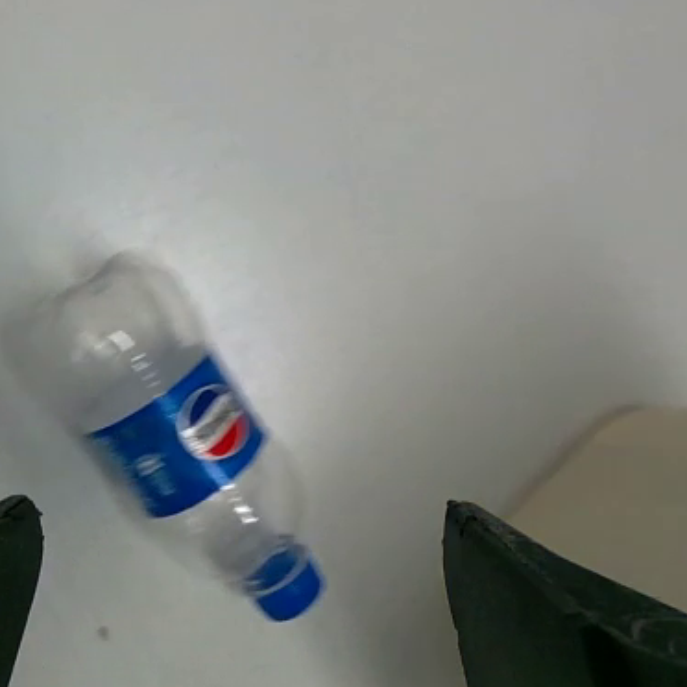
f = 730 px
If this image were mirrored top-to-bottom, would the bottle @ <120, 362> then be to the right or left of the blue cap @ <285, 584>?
Left.
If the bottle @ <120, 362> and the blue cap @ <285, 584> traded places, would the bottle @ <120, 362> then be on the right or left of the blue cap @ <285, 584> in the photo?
Right.
